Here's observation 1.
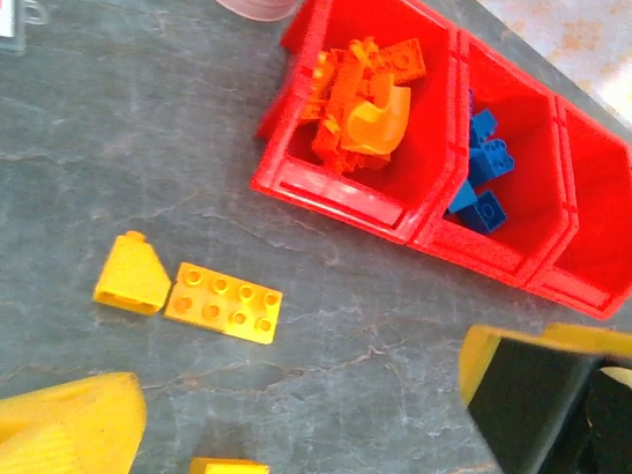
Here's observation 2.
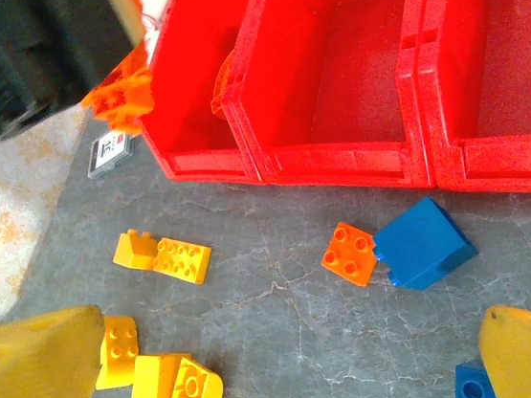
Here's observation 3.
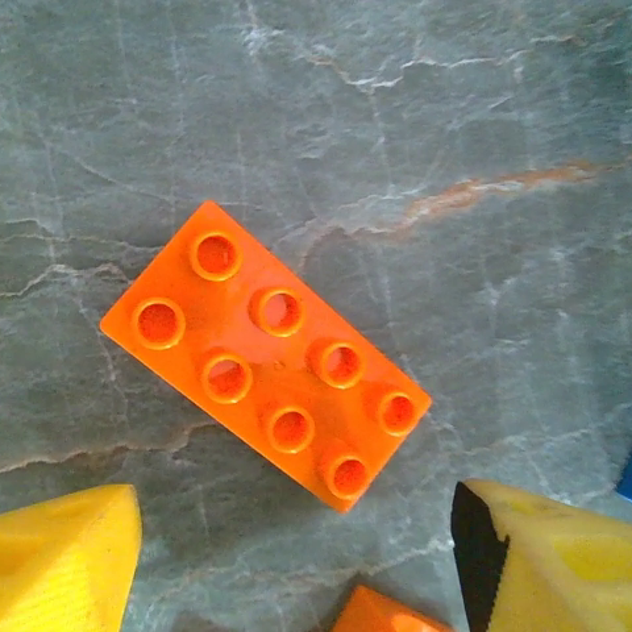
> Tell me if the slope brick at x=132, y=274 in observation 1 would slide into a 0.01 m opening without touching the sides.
No.
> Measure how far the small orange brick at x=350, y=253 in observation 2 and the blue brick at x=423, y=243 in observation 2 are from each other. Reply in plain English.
The distance is about 0.057 m.
